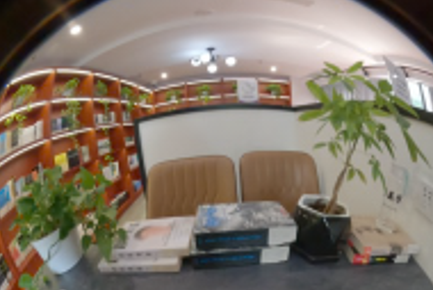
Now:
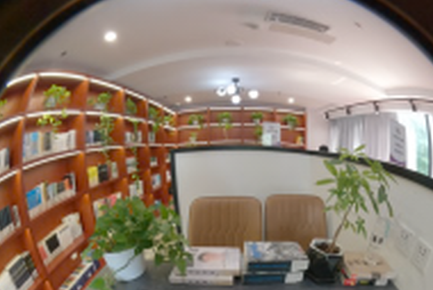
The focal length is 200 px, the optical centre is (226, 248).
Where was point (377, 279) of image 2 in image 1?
[397, 254]
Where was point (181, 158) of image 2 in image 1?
[146, 126]
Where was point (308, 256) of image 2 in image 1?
[295, 221]
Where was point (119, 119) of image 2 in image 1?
[88, 102]
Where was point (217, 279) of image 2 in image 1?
[156, 264]
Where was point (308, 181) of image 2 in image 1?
[294, 138]
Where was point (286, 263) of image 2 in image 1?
[258, 233]
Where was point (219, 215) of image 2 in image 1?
[182, 181]
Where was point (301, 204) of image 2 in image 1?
[286, 162]
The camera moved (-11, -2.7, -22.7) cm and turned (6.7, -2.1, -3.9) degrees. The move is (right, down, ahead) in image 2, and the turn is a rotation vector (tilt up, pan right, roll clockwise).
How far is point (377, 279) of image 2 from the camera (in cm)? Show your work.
Same point in image 1: (397, 254)
Lens distortion: too large to triangulate
Depth by eye ≈ 56.1 cm
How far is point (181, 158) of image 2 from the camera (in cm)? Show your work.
Same point in image 1: (146, 126)
Lens distortion: too large to triangulate
Depth by eye ≈ 149.9 cm
